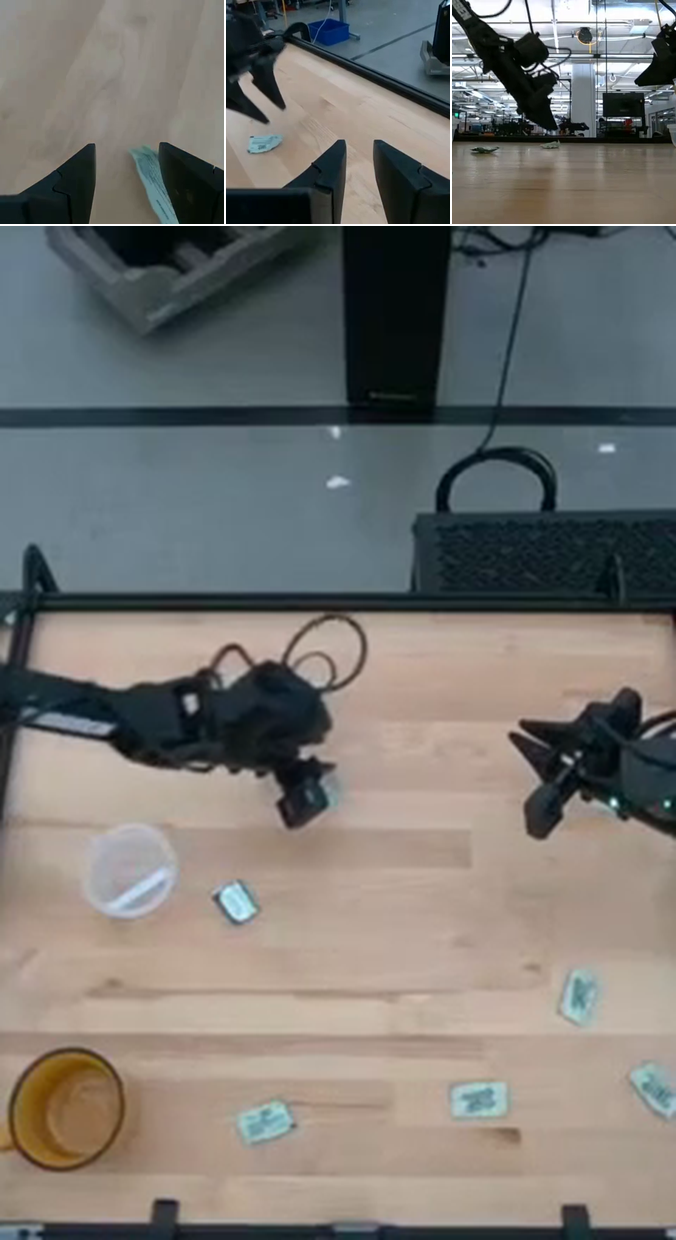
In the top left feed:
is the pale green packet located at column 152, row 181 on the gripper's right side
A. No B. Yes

B

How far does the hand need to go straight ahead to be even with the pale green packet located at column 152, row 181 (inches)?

0.8 in

